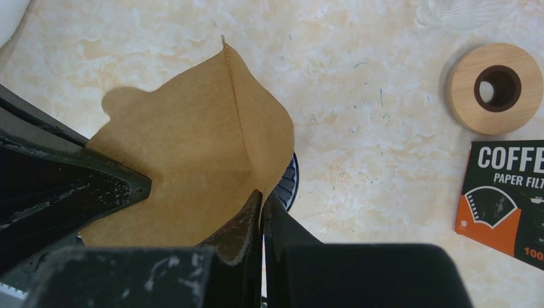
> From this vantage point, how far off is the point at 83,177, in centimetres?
10.7 cm
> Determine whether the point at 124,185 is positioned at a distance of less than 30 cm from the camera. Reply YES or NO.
YES
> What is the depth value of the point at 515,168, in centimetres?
31.6 cm
